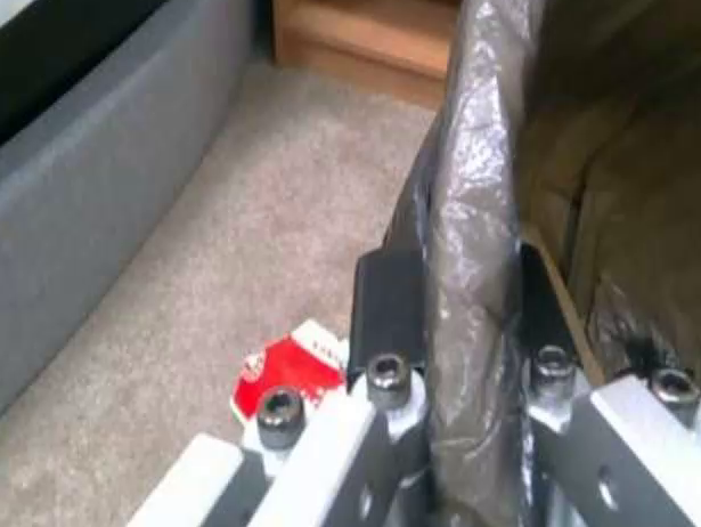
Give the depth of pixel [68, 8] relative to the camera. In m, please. 0.562 m or so.
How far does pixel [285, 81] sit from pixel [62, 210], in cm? It's about 48.1 cm.
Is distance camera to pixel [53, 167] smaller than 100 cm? yes
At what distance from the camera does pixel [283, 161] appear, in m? Maybe 0.873 m.
